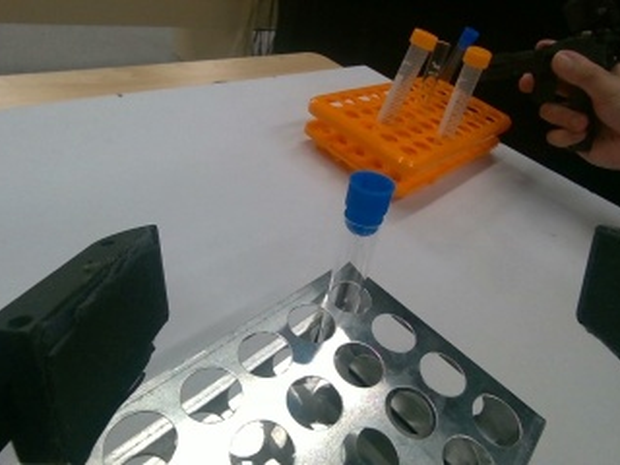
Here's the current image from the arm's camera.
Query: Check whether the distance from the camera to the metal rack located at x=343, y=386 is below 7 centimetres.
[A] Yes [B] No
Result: B
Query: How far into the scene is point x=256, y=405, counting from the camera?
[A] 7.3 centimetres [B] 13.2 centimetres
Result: B
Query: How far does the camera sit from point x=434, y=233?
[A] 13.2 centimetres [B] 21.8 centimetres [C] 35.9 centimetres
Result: C
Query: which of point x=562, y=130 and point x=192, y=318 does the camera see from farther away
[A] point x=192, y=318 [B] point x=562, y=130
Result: B
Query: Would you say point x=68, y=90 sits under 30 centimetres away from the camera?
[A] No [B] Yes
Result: A
